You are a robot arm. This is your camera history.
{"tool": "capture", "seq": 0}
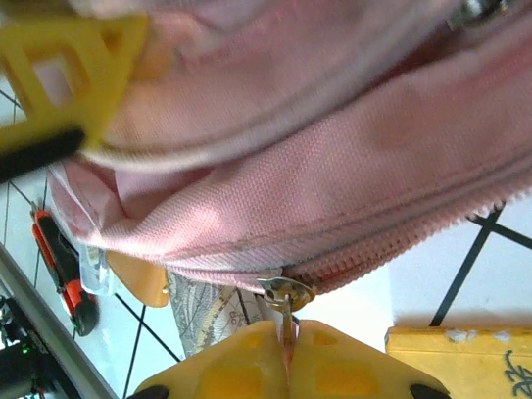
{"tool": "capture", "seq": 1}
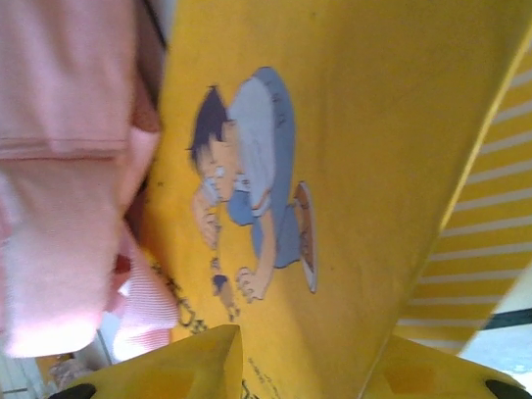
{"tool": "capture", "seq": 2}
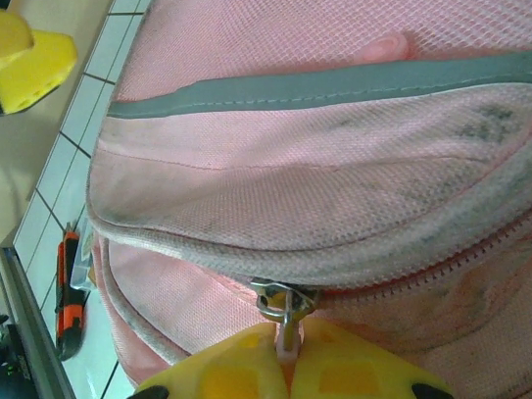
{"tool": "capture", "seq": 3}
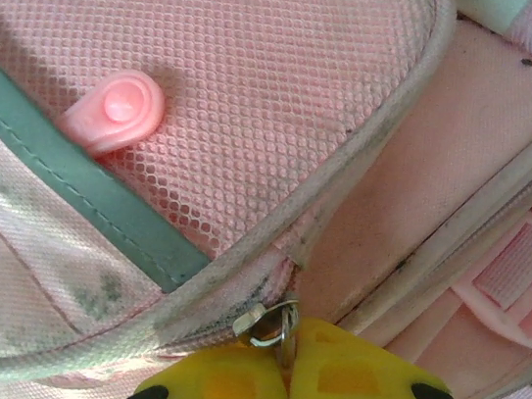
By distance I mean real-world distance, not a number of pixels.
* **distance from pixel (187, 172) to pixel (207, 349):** 42 mm.
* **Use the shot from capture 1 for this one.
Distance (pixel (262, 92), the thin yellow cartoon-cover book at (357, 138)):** 40 mm.
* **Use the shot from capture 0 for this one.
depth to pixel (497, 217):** 157 mm.
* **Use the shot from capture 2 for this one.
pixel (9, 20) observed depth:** 181 mm.
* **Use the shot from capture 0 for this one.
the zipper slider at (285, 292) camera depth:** 80 mm.
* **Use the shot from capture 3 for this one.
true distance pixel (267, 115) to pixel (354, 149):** 23 mm.
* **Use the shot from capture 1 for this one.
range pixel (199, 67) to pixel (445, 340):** 120 mm.
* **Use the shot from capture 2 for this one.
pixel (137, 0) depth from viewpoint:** 543 mm.
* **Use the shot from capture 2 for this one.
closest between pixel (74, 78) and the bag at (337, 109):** The bag at (337, 109).
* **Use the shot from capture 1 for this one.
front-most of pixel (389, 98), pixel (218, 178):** Pixel (389, 98).
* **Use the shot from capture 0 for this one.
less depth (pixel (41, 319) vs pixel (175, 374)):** Pixel (175, 374).
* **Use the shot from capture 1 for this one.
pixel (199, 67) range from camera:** 140 mm.
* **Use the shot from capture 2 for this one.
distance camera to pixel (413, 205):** 78 mm.
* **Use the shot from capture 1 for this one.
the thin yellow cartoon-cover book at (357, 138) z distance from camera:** 81 mm.
